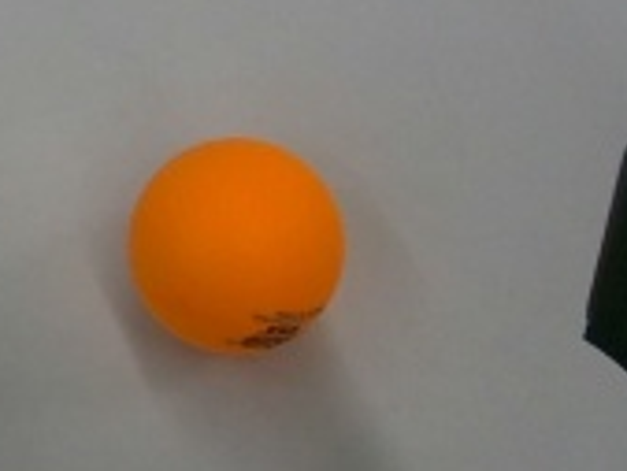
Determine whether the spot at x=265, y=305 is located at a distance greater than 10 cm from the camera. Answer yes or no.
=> Yes
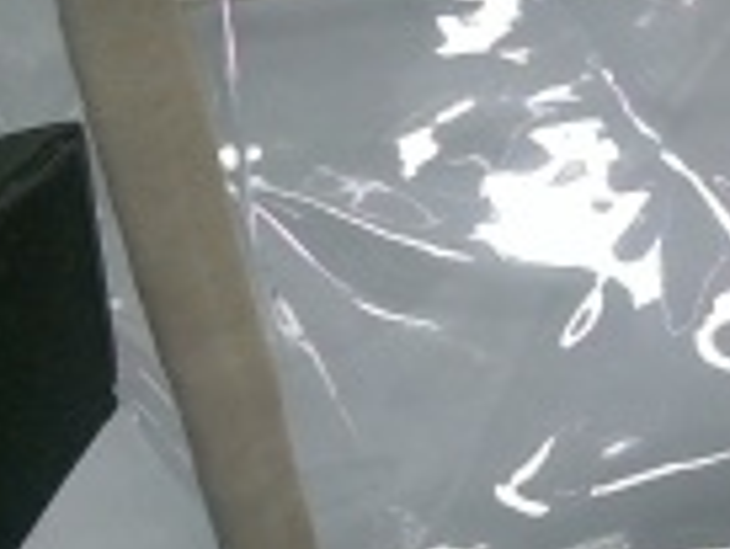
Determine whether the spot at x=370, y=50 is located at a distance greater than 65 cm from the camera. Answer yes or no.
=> No
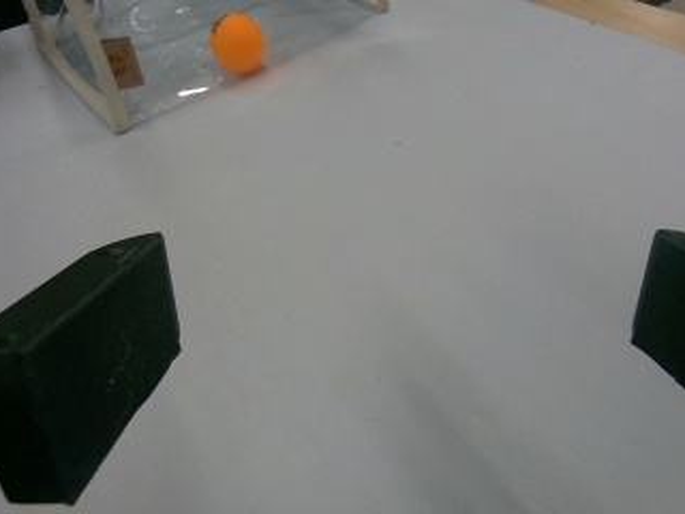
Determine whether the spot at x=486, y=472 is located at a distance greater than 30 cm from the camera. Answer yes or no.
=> No
